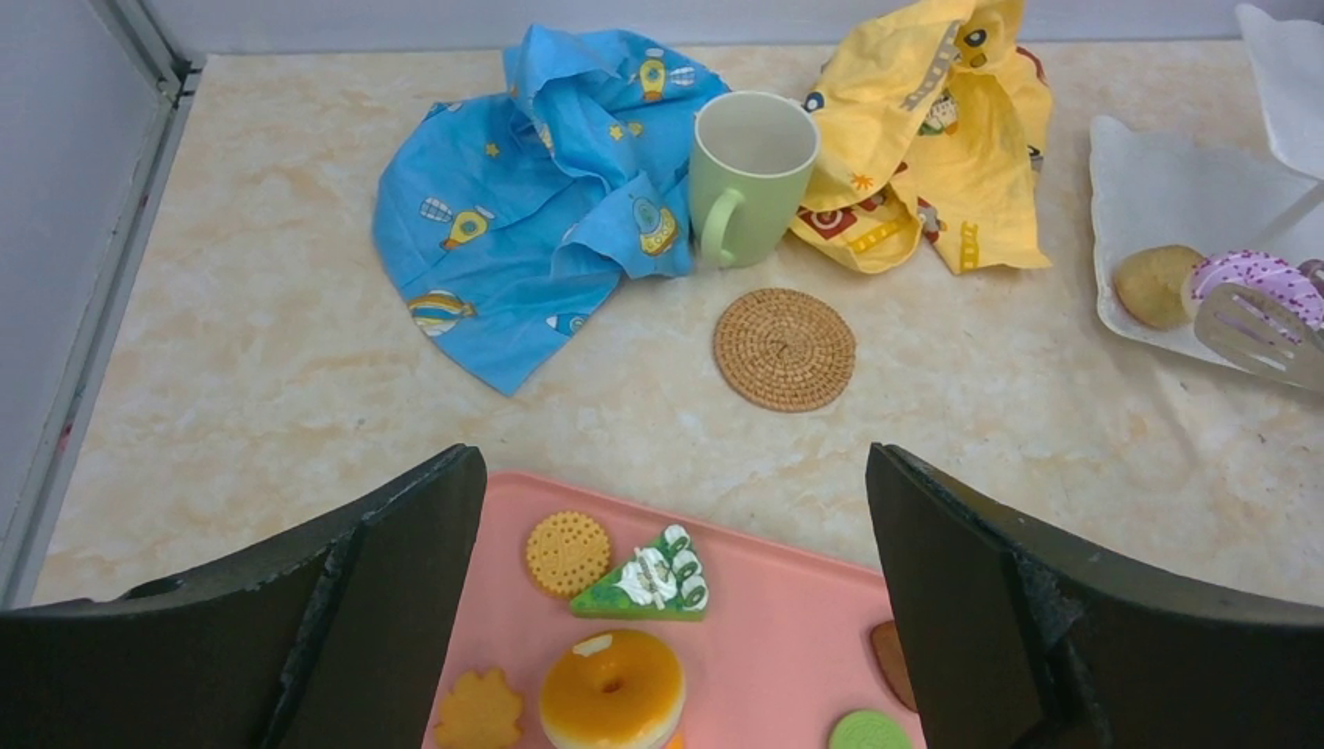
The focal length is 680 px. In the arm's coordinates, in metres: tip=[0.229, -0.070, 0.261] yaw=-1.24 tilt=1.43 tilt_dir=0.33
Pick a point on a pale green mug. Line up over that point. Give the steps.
Pale green mug: at (756, 131)
Going straight down, the gripper lands at: (643, 644)
Error right in the image ~ 0.067 m
Error up in the image ~ 0.324 m
Image right, in the arm's axes = (cos(yaw), sin(yaw)) = (cos(-1.24), sin(-1.24)) = (0.325, -0.946)
Image up, in the arm's axes = (-sin(yaw), cos(yaw)) = (0.946, 0.325)
Move = error right * image right + error up * image up = 0.067 * (0.325, -0.946) + 0.324 * (0.946, 0.325) = (0.328, 0.042) m
Goal = tip + move = (0.229, -0.070) + (0.328, 0.042) = (0.557, -0.028) m
Distance to move = sqrt(0.328**2 + 0.042**2) = 0.331 m
Lined up before the move (within 0.02 m)? 0.331 >= 0.02, so no
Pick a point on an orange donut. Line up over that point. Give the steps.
Orange donut: at (614, 687)
Going straight down, the gripper lands at: (643, 644)
Error right in the image ~ -0.013 m
Error up in the image ~ -0.020 m
Image right, in the arm's axes = (cos(yaw), sin(yaw)) = (cos(-1.24), sin(-1.24)) = (0.325, -0.946)
Image up, in the arm's axes = (-sin(yaw), cos(yaw)) = (0.946, 0.325)
Move = error right * image right + error up * image up = -0.013 * (0.325, -0.946) + (-0.020) * (0.946, 0.325) = (-0.023, 0.006) m
Goal = tip + move = (0.229, -0.070) + (-0.023, 0.006) = (0.206, -0.064) m
Distance to move = sqrt((-0.023)**2 + 0.006**2) = 0.024 m
Lined up before the move (within 0.02 m)? 0.024 >= 0.02, so no
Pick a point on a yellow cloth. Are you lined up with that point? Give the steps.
Yellow cloth: at (879, 194)
Going straight down, the gripper lands at: (643, 644)
Error right in the image ~ 0.177 m
Error up in the image ~ 0.341 m
Image right, in the arm's axes = (cos(yaw), sin(yaw)) = (cos(-1.24), sin(-1.24)) = (0.325, -0.946)
Image up, in the arm's axes = (-sin(yaw), cos(yaw)) = (0.946, 0.325)
Move = error right * image right + error up * image up = 0.177 * (0.325, -0.946) + 0.341 * (0.946, 0.325) = (0.380, -0.057) m
Goal = tip + move = (0.229, -0.070) + (0.380, -0.057) = (0.609, -0.127) m
Distance to move = sqrt(0.380**2 + (-0.057)**2) = 0.384 m
Lined up (within 0.02 m)? 0.384 >= 0.02, so no
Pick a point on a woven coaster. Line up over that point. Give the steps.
Woven coaster: at (784, 339)
Going straight down, the gripper lands at: (643, 644)
Error right in the image ~ 0.093 m
Error up in the image ~ 0.207 m
Image right, in the arm's axes = (cos(yaw), sin(yaw)) = (cos(-1.24), sin(-1.24)) = (0.325, -0.946)
Image up, in the arm's axes = (-sin(yaw), cos(yaw)) = (0.946, 0.325)
Move = error right * image right + error up * image up = 0.093 * (0.325, -0.946) + 0.207 * (0.946, 0.325) = (0.226, -0.021) m
Goal = tip + move = (0.229, -0.070) + (0.226, -0.021) = (0.455, -0.091) m
Distance to move = sqrt(0.226**2 + (-0.021)**2) = 0.227 m
Lined up before the move (within 0.02 m)? 0.227 >= 0.02, so no
